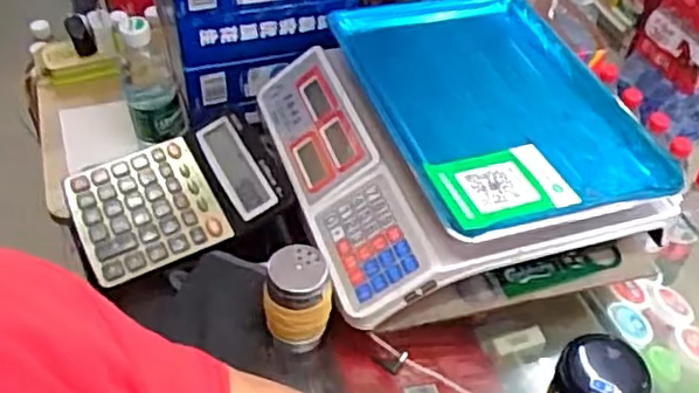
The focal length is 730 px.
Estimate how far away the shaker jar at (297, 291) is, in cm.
61.9
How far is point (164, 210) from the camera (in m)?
0.71
